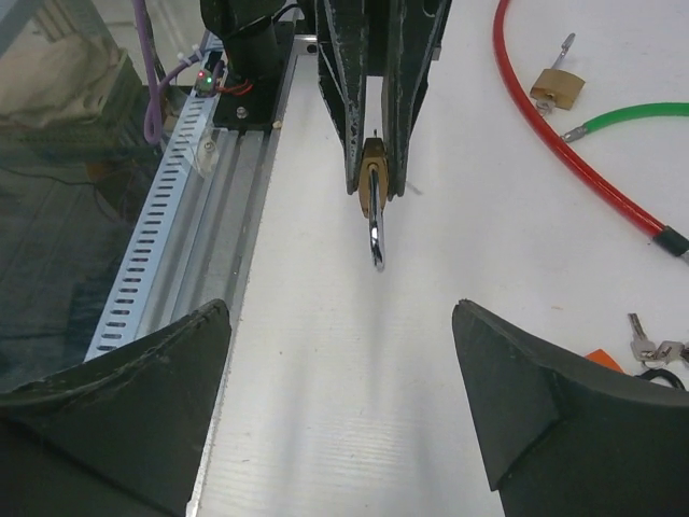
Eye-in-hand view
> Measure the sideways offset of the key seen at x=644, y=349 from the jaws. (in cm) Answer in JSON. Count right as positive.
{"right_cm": 23.7}
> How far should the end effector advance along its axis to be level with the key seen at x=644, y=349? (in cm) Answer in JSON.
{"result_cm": 7.4}
